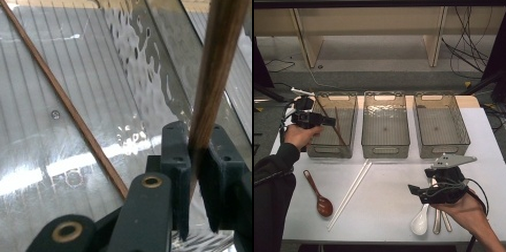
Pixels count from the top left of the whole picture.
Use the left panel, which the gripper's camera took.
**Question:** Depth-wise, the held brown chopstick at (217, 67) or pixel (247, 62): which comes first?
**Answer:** That would be the held brown chopstick at (217, 67).

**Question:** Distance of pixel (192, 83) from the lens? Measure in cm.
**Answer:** Somewhere near 21.7 cm.

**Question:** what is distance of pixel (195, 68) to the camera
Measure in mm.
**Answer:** Close to 210 mm.

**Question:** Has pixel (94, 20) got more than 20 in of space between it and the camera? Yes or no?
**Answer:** No

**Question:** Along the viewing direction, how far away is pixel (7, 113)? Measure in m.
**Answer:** That's 0.206 m.

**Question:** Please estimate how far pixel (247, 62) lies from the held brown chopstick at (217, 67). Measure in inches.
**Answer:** approx 12.2 in

